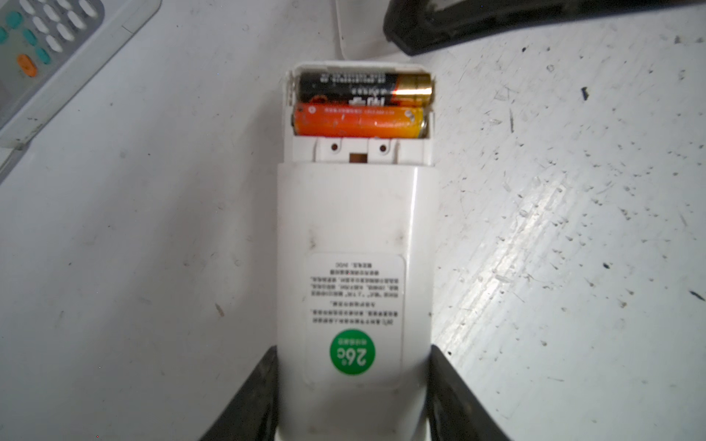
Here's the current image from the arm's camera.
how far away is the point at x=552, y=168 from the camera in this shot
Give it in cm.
12.8 cm.
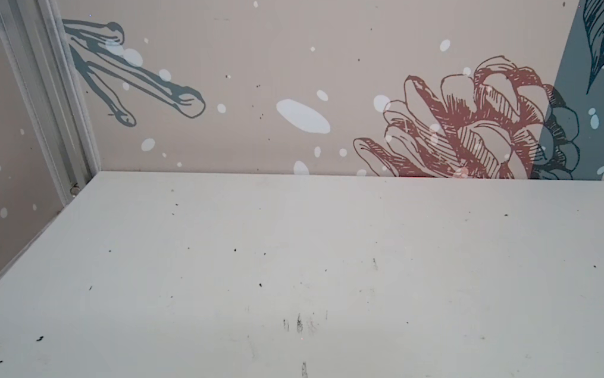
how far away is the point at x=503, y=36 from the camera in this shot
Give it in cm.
44.4 cm.
